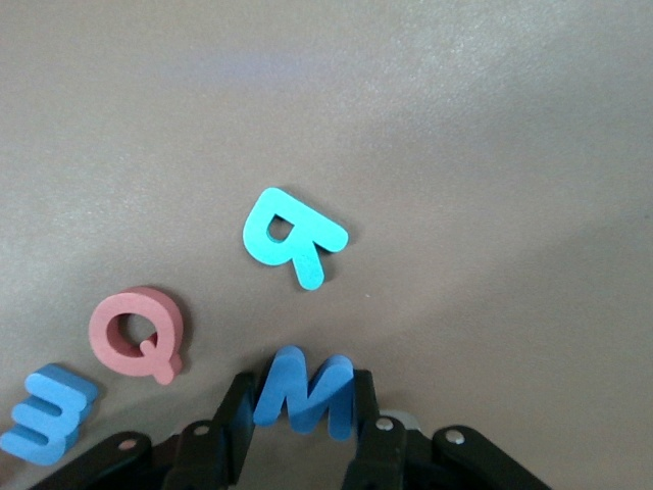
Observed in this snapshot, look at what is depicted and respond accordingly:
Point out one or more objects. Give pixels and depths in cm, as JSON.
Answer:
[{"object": "blue m-like letter", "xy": [45, 412], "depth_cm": 14.9}, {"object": "red round letter", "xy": [139, 332], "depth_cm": 15.1}]

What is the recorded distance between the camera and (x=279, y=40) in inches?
5.26

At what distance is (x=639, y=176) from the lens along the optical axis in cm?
14.1

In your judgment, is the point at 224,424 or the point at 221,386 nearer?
the point at 224,424

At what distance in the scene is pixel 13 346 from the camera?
0.15 meters

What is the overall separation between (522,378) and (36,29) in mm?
217

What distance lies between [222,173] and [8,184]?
0.258 ft

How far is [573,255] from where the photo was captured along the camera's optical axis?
5.74 inches

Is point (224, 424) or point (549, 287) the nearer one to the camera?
point (224, 424)

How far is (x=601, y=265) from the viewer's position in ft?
0.48

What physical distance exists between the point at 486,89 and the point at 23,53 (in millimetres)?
160

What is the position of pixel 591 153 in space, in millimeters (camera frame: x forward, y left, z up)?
(140, -94, 33)

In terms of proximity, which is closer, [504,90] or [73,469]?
[73,469]

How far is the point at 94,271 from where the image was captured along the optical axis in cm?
14.7

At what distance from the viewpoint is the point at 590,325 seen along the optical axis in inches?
5.91

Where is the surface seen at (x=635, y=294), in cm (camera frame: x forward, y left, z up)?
(14.8, -11.6, -1.8)

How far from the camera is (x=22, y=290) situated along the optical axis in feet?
0.49

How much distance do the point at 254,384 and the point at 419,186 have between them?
0.322 ft
